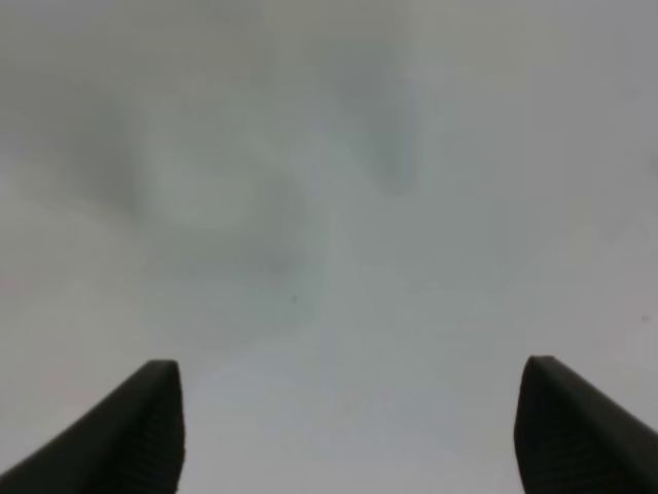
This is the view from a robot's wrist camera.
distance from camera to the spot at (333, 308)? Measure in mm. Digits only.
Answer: 170
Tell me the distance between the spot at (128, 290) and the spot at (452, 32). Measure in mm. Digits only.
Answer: 110
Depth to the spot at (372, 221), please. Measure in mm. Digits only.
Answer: 169
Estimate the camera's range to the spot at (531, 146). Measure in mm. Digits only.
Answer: 171
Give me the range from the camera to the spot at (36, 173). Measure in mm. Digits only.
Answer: 161
